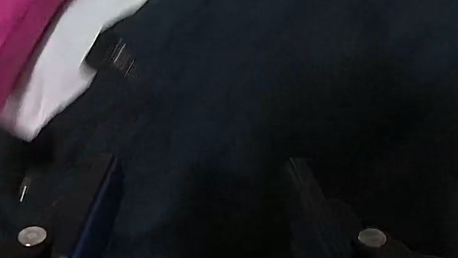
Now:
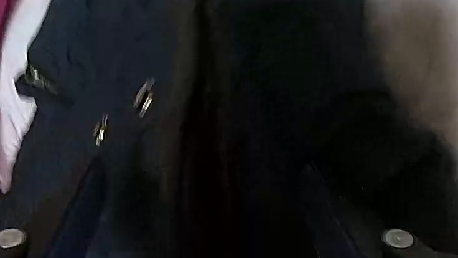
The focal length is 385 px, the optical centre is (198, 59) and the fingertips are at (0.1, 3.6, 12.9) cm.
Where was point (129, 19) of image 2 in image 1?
[250, 34]
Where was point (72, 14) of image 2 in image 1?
[182, 11]
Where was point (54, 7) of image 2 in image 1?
out of view
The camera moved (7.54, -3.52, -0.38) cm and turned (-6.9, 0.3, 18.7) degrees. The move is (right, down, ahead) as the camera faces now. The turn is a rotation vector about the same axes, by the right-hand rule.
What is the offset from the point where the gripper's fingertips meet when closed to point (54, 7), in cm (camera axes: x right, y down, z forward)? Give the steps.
Same point in image 1: out of view, so can't triangulate
Estimated depth ≈ 33.8 cm
Right of the camera ≈ -13.4 cm
Down from the camera ≈ -4.8 cm
Offset = (right, down, depth) - fingertips = (-13.4, -4.8, 33.8) - (0.1, 3.6, 12.9) = (-13.5, -8.4, 20.9) cm
If I closed now, would that point be between the fingertips? no
